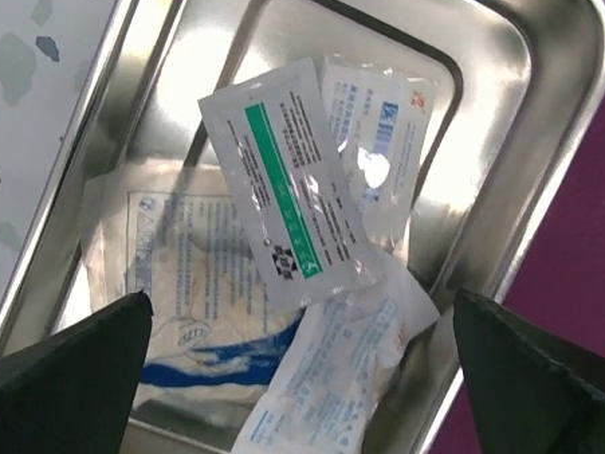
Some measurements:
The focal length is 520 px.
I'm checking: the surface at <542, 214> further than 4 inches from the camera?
yes
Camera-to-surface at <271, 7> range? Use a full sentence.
The camera's distance to the surface at <271, 7> comes out to 8.1 inches.
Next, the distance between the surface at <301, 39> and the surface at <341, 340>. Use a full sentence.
The surface at <341, 340> lies at a distance from the surface at <301, 39> of about 4.8 inches.
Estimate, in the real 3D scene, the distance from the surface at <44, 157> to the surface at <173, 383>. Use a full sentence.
The real-world distance between the surface at <44, 157> and the surface at <173, 383> is approximately 4.1 inches.
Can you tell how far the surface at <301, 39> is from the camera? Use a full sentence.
The z-distance from the camera to the surface at <301, 39> is 8.2 inches.
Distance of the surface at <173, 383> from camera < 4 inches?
no
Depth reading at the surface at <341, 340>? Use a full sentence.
The surface at <341, 340> is at a depth of 8.4 inches.
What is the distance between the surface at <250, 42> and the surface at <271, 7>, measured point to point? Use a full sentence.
Going straight from the surface at <250, 42> to the surface at <271, 7> covers 0.6 inches.
